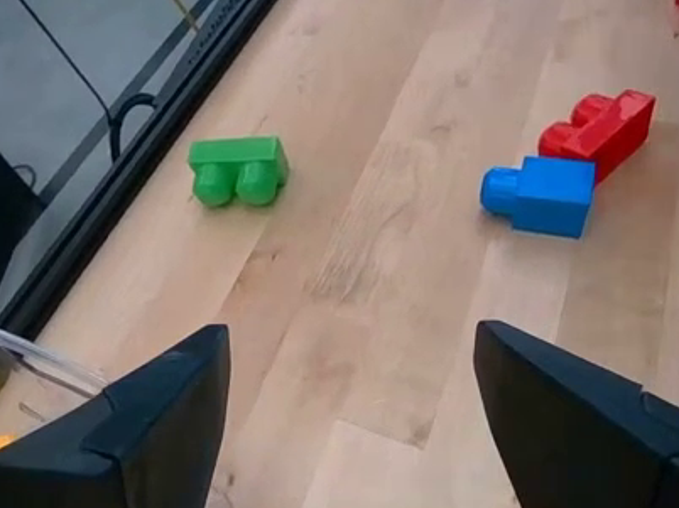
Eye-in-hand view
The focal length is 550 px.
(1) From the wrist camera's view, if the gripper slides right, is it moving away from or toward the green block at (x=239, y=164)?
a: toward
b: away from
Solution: b
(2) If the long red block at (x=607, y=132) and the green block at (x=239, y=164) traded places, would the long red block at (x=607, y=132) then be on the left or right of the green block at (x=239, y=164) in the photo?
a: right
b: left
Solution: b
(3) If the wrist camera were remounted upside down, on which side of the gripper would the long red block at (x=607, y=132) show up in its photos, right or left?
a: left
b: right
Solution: a
